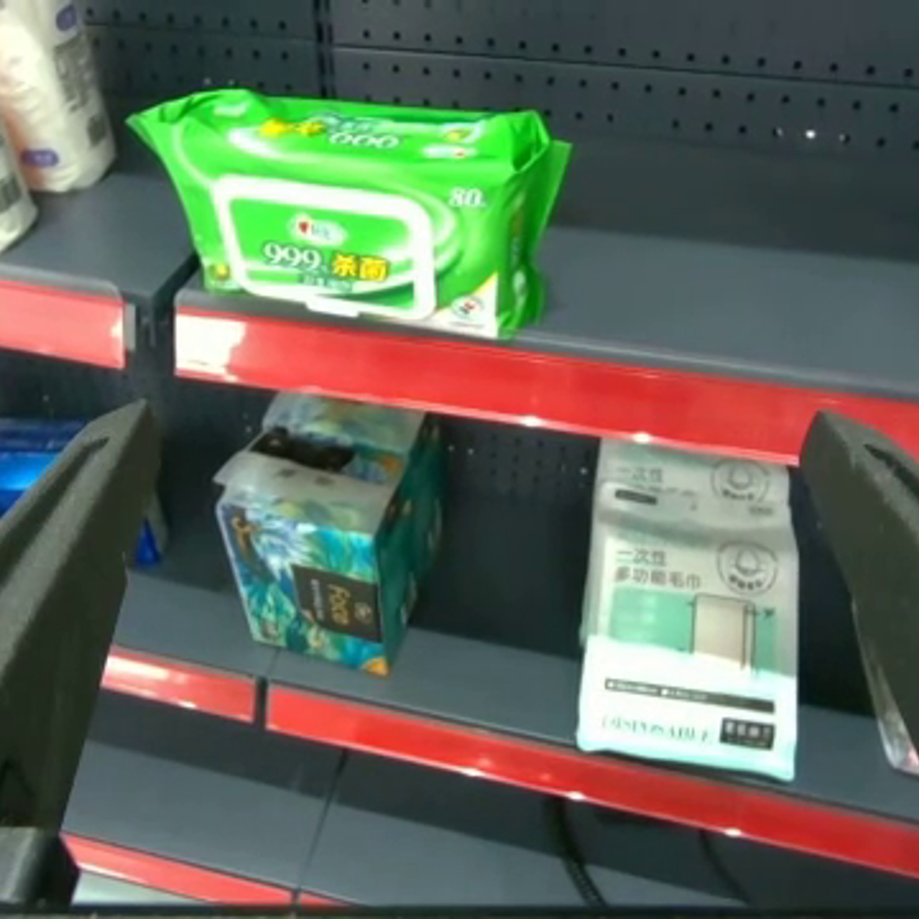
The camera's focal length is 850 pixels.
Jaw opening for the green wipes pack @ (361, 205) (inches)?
approximately 4.2 inches

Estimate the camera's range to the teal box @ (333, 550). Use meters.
approximately 0.640 meters

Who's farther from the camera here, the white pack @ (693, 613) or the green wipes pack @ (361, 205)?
the white pack

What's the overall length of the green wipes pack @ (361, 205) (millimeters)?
approximately 187 millimeters

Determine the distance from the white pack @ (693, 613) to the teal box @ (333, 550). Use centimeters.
approximately 30.4 centimeters

